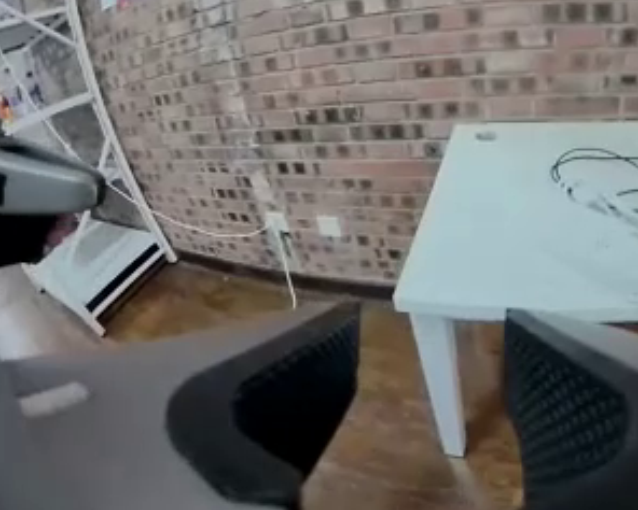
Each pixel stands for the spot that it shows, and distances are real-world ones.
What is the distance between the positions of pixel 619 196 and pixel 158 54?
1499mm

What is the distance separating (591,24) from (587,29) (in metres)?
0.015

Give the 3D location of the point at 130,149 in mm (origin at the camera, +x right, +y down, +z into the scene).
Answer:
(-967, -457, 1586)

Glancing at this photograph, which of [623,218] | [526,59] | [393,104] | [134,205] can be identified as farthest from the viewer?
[134,205]

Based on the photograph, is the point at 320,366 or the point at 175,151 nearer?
the point at 320,366

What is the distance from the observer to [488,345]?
1.101m

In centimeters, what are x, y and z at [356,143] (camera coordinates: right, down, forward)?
(10.4, -33.5, 95.6)

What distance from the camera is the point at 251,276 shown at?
172.5 cm

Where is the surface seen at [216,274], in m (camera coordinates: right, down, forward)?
(-0.537, 0.112, 1.840)

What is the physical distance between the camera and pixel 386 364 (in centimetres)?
118.6

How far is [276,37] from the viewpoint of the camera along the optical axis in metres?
0.843

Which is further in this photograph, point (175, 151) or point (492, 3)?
point (175, 151)

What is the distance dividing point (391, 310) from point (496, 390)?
0.509 metres

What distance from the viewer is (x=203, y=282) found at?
1.824 meters

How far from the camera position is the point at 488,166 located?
56.5 centimetres

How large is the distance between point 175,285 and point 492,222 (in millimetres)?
1774

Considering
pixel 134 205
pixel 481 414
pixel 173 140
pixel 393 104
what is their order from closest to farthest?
pixel 393 104 → pixel 481 414 → pixel 173 140 → pixel 134 205

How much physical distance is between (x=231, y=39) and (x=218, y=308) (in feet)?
3.837

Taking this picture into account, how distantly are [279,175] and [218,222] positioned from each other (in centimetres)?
51.2

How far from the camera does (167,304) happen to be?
1774 millimetres

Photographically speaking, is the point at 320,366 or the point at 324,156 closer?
the point at 320,366

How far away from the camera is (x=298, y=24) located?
30.89 inches

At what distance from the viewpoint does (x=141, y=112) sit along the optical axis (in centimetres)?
136.9
